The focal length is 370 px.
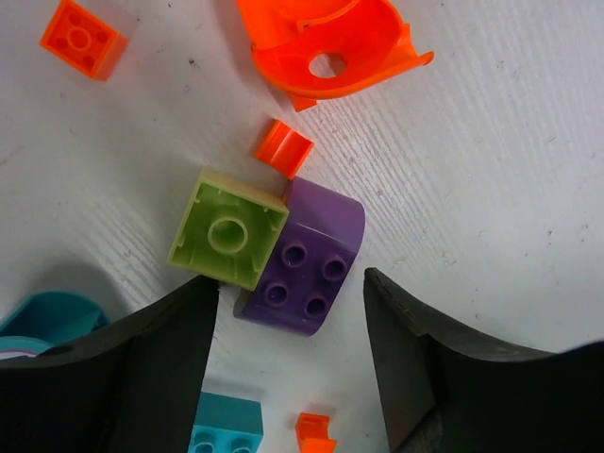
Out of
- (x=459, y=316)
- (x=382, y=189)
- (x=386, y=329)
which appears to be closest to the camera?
(x=386, y=329)

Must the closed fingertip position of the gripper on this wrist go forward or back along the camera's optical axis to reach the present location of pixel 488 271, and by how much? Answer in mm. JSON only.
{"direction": "forward", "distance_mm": 27}

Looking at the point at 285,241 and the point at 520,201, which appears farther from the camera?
the point at 520,201

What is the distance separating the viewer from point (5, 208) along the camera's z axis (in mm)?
129

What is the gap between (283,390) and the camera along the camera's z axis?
0.18 meters

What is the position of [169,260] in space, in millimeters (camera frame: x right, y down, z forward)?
(-44, 10, 121)

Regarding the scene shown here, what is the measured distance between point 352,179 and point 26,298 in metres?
0.13

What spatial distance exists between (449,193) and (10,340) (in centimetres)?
16.7

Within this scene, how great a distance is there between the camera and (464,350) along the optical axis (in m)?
0.07

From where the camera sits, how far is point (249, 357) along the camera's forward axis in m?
0.17

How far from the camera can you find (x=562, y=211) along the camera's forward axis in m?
0.17

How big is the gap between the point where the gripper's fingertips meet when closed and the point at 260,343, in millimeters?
38

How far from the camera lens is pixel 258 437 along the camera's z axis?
0.16m

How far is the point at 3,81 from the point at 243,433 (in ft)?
0.51

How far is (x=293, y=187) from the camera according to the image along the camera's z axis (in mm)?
137

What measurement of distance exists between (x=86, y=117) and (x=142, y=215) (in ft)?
0.12

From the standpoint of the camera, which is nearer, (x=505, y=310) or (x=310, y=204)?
(x=310, y=204)

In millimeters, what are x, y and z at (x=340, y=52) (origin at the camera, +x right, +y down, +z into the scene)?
(12, -59, 124)

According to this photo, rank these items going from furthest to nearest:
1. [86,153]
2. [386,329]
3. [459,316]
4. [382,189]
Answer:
1. [459,316]
2. [382,189]
3. [86,153]
4. [386,329]

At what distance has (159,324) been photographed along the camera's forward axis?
0.09m

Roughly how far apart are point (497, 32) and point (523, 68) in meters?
0.02

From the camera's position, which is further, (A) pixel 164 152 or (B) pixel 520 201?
(B) pixel 520 201

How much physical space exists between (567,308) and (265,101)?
18.6 centimetres

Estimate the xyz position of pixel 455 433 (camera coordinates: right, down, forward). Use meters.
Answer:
(0.026, 0.035, 0.064)

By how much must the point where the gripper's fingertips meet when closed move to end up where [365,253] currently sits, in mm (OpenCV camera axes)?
(32, -9, 12)

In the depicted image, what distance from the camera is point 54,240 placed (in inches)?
5.32

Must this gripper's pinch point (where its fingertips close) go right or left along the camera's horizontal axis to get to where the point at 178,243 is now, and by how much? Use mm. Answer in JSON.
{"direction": "left", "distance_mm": 36}
